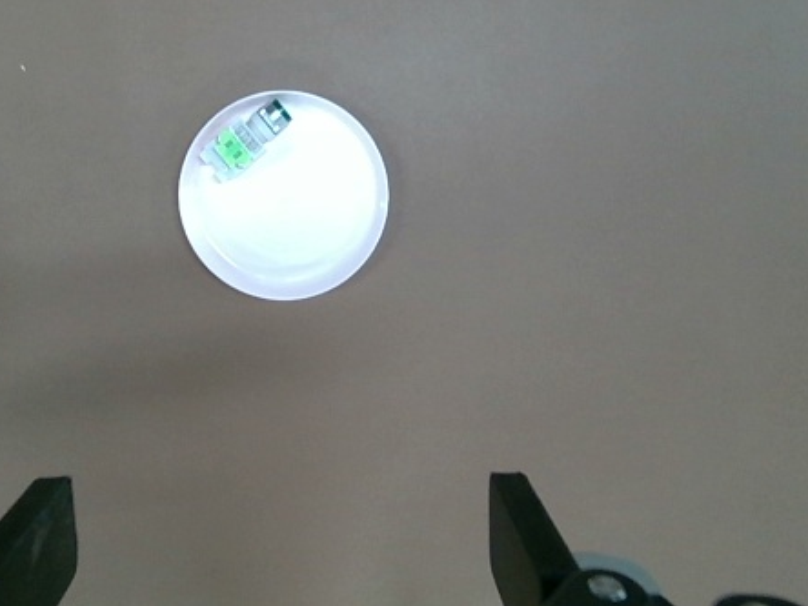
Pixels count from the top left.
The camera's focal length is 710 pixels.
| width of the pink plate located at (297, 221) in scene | 187 mm |
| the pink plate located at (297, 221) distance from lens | 638 mm |
